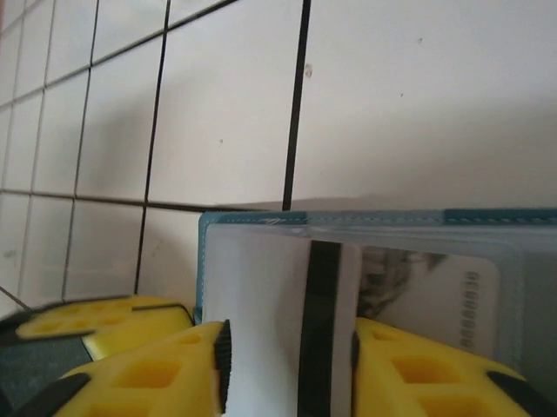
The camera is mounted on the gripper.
Of the surface at <462, 301> and the whitish credit card at <261, 304>, the camera is farther from the whitish credit card at <261, 304>.
The whitish credit card at <261, 304> lies at a distance from the surface at <31, 260> of about 29 cm.
Of the surface at <194, 250> and the surface at <364, 250>, the lower depth value goes to the surface at <364, 250>.
As for the surface at <413, 327> and the surface at <31, 260>, the farther away is the surface at <31, 260>.
The surface at <223, 87> is at a depth of 16 cm.
The surface at <85, 51> has a depth from the camera of 27 cm.
